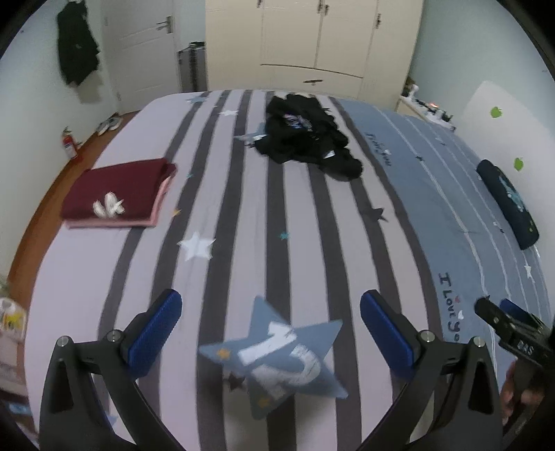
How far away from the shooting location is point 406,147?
671 mm

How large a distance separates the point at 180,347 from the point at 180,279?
11.1 cm

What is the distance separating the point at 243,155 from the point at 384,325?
514mm

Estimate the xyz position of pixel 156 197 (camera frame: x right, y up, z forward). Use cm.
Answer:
(-23.9, 6.3, 38.9)

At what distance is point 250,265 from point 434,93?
7.370 feet

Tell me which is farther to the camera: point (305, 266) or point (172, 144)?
point (172, 144)

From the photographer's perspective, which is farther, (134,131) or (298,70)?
(298,70)

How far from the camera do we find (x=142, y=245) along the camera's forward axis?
0.354 meters

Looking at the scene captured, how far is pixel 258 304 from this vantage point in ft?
1.030

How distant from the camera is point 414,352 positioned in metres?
0.063

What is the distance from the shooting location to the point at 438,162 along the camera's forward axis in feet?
2.141

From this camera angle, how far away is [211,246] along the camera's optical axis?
1.209 feet

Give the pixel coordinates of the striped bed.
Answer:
(243, 208)

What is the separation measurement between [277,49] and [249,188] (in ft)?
4.522

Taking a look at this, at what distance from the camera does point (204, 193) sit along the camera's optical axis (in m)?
0.444

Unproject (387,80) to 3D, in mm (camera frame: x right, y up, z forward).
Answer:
(956, 1247, 1308)

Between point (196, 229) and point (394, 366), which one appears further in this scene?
point (196, 229)

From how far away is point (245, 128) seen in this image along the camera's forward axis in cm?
61.6
